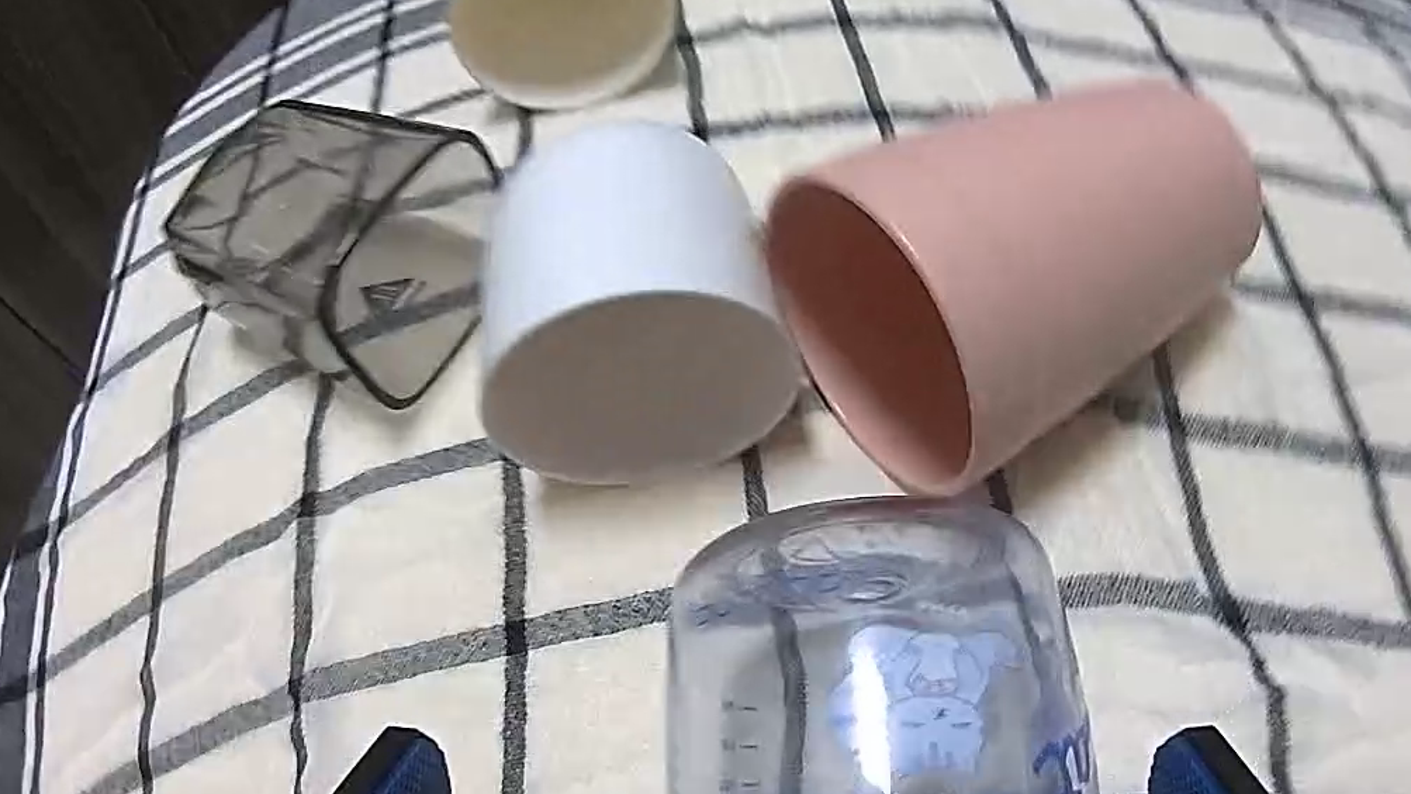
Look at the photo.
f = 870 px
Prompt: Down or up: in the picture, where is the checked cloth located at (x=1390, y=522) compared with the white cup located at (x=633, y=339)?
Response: Down

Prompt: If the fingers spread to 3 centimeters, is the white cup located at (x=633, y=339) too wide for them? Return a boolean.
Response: True

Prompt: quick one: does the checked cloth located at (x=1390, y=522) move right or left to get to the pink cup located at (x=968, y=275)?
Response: Left

